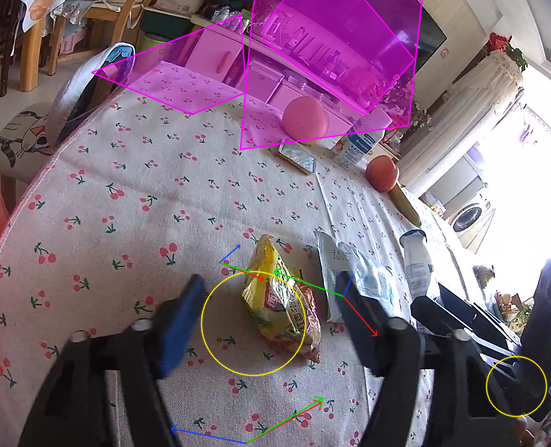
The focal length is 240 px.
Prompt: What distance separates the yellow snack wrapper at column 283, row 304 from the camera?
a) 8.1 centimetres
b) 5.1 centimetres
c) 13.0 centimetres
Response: c

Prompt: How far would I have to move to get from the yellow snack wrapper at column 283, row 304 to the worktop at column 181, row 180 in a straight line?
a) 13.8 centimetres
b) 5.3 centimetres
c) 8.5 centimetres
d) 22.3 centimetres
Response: a

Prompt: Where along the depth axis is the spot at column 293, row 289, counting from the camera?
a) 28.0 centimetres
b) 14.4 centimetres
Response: b

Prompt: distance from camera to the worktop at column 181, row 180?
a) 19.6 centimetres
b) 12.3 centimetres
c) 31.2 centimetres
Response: a

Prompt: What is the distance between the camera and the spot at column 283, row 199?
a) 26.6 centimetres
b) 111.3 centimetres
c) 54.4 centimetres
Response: a

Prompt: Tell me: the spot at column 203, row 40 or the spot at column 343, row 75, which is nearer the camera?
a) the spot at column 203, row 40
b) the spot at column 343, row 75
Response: a

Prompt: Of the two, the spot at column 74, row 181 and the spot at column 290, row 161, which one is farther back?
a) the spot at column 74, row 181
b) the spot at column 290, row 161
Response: b

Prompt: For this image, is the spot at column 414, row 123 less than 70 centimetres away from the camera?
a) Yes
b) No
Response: b

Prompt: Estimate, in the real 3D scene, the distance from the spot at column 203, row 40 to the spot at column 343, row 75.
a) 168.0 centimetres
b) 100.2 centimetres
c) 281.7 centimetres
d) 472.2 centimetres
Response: b

